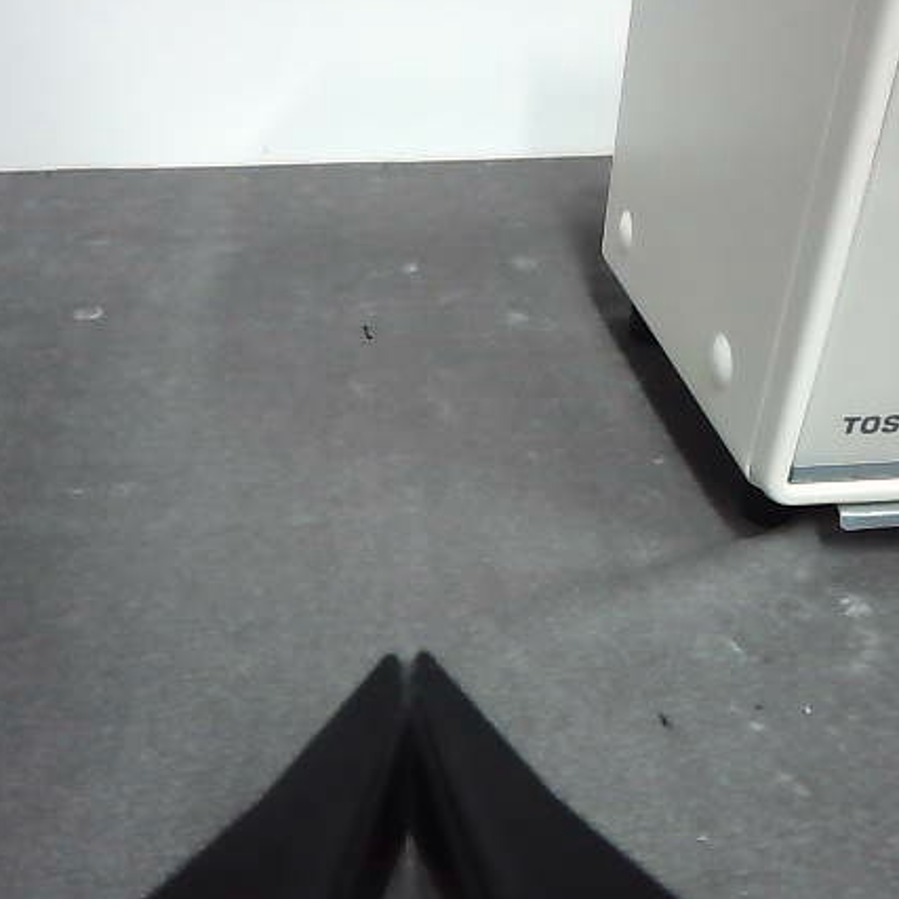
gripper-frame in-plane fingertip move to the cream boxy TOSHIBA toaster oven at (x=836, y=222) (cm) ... right: 11.3 / up: 3.8
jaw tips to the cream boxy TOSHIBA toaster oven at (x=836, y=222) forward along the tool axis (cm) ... 15.8
